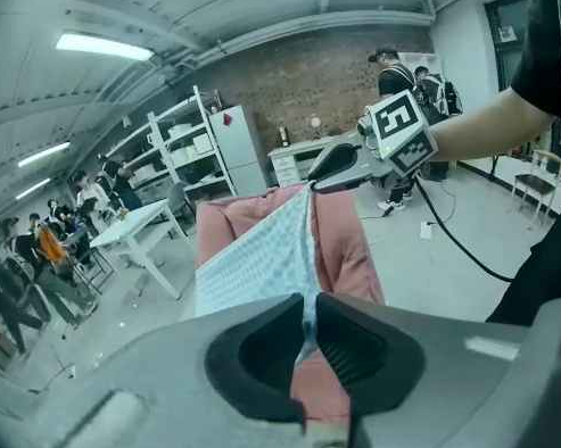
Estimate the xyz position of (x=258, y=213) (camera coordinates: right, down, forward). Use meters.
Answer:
(-0.087, -0.043, 0.688)

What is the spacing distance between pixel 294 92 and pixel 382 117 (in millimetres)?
2943

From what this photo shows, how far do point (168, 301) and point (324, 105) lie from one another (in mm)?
3385

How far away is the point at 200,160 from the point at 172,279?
6.604 feet

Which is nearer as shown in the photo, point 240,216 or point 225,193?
point 240,216

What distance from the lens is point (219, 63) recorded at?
2.17 m

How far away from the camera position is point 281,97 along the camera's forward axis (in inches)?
94.59

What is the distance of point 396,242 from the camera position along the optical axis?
4.308 feet

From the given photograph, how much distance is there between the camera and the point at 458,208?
1.27m

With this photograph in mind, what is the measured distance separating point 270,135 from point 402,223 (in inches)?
98.11

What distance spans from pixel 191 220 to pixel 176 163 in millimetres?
1032

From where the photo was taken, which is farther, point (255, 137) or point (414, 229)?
point (255, 137)

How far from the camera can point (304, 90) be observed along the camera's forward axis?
2286 millimetres

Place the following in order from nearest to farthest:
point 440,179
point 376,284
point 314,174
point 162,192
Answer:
point 314,174 < point 376,284 < point 440,179 < point 162,192

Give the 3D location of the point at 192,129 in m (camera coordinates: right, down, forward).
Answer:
(-1.379, -1.409, 2.303)

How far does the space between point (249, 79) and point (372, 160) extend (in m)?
3.17

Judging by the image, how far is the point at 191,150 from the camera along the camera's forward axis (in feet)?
8.40

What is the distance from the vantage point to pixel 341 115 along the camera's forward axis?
2406mm

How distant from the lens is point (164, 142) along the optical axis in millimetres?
2469

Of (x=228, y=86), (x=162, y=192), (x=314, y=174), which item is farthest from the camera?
(x=162, y=192)

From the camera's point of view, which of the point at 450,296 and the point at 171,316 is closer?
the point at 450,296

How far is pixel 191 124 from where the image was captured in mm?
2742

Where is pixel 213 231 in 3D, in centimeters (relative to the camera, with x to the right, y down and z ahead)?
(-27.7, 3.3, 70.0)
